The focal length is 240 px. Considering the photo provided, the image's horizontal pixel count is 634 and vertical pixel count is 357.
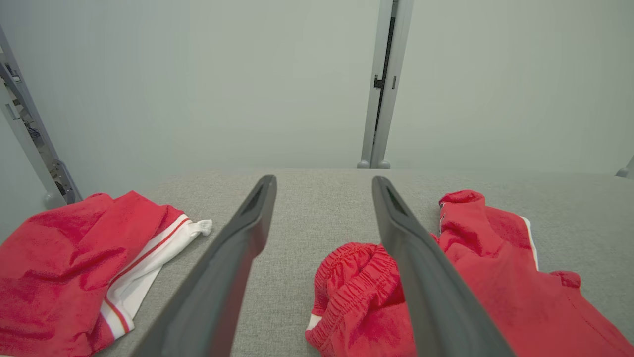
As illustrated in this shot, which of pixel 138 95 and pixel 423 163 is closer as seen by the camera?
pixel 138 95

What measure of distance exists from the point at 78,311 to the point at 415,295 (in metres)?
0.252

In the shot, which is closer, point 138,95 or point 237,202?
point 237,202

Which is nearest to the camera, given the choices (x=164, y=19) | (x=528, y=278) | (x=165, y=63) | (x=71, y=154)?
(x=528, y=278)

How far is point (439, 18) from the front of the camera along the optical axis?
590 millimetres

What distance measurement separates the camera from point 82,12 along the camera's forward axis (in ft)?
1.799

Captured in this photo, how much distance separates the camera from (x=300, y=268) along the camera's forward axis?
252 mm

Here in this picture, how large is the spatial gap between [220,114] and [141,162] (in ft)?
1.030

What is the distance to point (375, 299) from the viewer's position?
0.543 ft

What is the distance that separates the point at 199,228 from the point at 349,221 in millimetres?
182

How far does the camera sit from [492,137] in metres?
0.747

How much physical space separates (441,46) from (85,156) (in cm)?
109.7

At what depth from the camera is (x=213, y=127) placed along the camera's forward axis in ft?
2.318

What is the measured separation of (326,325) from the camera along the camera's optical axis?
161mm

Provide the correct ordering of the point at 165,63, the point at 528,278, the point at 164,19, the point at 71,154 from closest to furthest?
the point at 528,278 → the point at 164,19 → the point at 165,63 → the point at 71,154

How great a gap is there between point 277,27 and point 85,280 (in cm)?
60.5

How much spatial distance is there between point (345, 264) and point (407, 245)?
0.125 meters

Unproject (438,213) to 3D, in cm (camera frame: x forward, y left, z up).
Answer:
(33.4, -17.1, -6.1)

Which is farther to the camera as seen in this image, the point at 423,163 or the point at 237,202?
the point at 423,163

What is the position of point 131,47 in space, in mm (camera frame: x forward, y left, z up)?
(594, 469, 311)

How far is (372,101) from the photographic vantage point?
0.688 m

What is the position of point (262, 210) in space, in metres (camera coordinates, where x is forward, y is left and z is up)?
(0.084, 0.018, -0.014)

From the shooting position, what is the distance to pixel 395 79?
65.9 cm
